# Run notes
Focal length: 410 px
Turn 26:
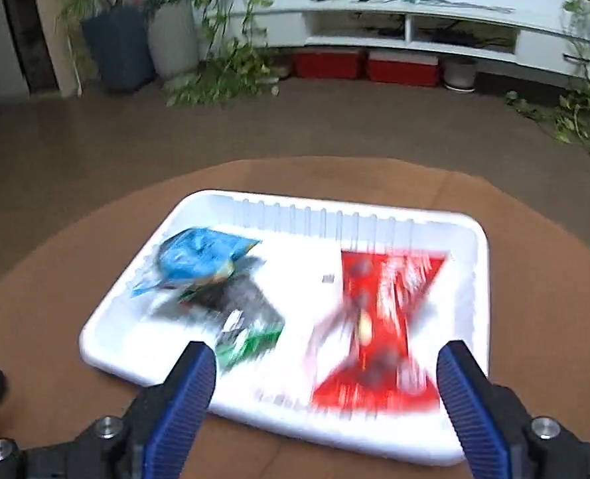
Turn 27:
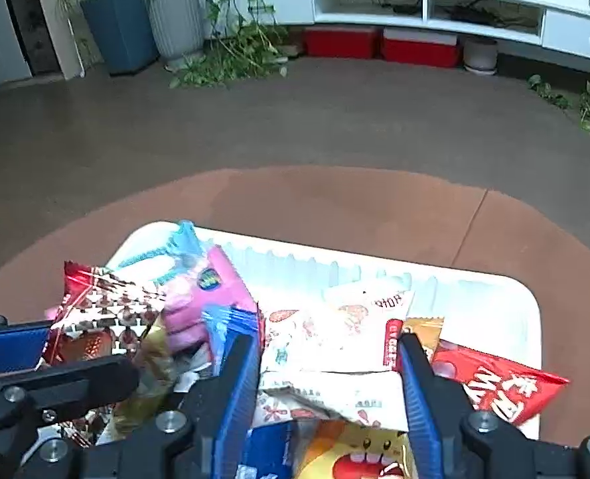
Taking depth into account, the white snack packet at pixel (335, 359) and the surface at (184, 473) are 6 centimetres apart.
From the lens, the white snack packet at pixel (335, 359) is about 11 centimetres away.
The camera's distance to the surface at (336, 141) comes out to 125 centimetres.
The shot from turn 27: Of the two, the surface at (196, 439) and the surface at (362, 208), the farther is the surface at (362, 208).
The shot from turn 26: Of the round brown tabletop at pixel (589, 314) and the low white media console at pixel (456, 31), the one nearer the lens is the round brown tabletop.
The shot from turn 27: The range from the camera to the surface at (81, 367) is 11 centimetres.
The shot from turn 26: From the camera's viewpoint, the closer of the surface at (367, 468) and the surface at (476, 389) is the surface at (476, 389).
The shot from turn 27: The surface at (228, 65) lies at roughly 170 centimetres from the camera.
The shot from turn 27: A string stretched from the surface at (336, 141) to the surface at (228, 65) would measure 78 centimetres.
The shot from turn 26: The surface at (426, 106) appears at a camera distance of 159 centimetres.
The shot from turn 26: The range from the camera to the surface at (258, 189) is 42 centimetres.
